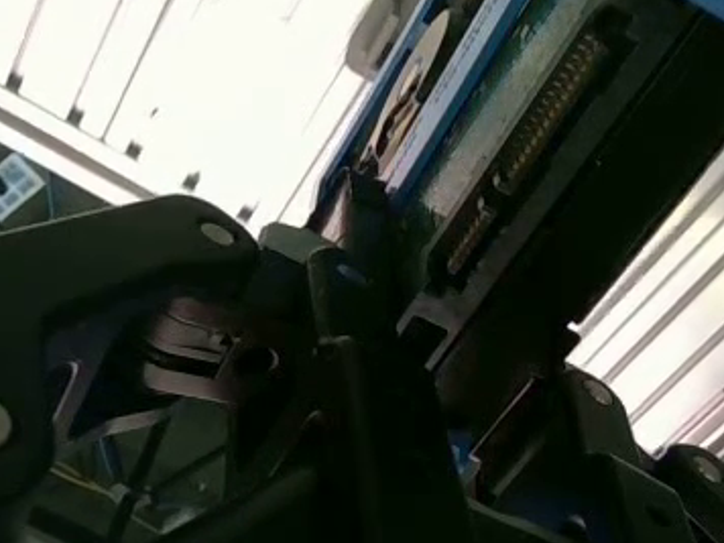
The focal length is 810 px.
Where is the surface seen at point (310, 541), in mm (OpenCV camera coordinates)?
(-5, 26, 76)

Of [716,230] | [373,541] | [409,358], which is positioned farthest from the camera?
[716,230]

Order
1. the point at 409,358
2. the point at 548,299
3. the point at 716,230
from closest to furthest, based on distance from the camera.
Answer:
the point at 409,358 < the point at 548,299 < the point at 716,230

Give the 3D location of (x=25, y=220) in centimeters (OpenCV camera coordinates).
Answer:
(-61.1, -9.1, 148.1)

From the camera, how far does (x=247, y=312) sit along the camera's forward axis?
11.1 cm

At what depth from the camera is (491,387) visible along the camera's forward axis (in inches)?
5.04

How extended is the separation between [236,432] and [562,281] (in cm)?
5.2

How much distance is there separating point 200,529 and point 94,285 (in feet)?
0.11

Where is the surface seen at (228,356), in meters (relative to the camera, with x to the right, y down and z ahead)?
(-0.018, 0.012, 0.111)

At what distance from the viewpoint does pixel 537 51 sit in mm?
125

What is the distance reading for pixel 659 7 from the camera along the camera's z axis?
0.10m

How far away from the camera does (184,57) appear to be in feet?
1.60

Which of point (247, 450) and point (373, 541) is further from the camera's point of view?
point (247, 450)

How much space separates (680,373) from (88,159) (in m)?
0.43

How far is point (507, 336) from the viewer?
12.5cm

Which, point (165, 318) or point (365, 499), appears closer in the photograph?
point (365, 499)

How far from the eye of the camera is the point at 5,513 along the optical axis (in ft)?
0.21

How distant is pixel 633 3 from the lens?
0.10 metres

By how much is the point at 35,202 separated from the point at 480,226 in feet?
4.85

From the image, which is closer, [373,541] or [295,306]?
[373,541]

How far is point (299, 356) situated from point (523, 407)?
0.04m

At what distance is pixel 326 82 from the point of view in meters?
0.49
